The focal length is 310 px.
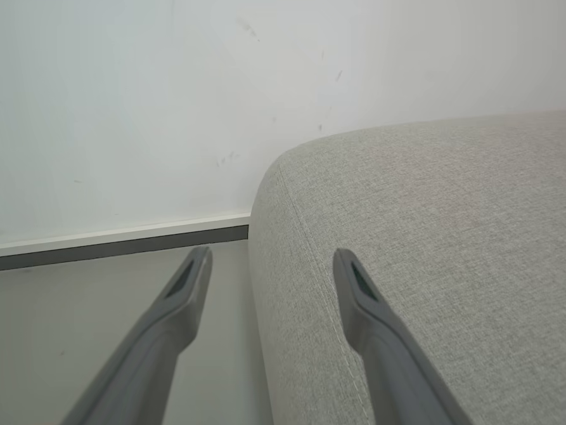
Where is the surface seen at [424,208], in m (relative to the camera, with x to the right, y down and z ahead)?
(0.102, -0.003, 0.226)

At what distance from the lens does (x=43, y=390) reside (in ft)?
1.45

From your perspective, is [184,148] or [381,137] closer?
[381,137]

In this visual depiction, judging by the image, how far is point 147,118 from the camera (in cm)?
55.4

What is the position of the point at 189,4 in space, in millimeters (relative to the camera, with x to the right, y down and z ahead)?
(-139, -308, 477)

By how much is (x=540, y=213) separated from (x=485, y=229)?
0.133 ft

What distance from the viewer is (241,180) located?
0.66 m

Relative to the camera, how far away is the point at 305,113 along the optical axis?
0.60m

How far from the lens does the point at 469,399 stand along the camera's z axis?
12.9 cm

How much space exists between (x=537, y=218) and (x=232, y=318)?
0.48m

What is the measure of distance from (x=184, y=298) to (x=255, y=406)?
0.43 metres

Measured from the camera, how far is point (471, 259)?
0.18m

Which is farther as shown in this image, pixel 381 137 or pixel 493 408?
pixel 381 137

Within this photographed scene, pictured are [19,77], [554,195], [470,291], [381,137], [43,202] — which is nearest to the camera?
[470,291]

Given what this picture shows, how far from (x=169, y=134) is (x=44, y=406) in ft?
1.58

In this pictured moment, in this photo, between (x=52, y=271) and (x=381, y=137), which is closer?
(x=381, y=137)

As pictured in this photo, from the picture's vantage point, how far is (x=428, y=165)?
0.883ft

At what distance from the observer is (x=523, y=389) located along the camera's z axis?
0.13 metres

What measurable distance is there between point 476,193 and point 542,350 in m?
0.12

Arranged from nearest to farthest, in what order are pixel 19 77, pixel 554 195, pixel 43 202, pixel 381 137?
pixel 554 195, pixel 381 137, pixel 19 77, pixel 43 202

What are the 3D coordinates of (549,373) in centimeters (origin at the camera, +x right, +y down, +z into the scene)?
(11.7, 7.0, 12.8)

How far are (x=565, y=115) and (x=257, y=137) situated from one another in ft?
1.48

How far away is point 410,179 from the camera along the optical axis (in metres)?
0.26
